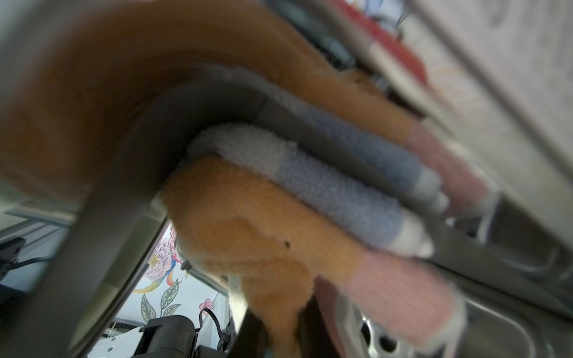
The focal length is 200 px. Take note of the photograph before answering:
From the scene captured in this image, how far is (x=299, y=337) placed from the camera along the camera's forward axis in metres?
0.063

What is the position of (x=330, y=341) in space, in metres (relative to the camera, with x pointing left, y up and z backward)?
(-0.014, -0.045, -0.057)

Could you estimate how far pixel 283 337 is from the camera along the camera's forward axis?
6.3 centimetres

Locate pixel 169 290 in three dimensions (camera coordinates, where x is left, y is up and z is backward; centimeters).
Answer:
(32.8, -32.9, -59.5)

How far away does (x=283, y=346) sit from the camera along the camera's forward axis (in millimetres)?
63

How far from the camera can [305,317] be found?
64mm

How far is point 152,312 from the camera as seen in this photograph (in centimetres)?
57.5

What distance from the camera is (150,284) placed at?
1.921 ft

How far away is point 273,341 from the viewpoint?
6.3 cm

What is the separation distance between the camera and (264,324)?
0.065 m

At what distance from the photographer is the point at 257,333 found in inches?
2.45
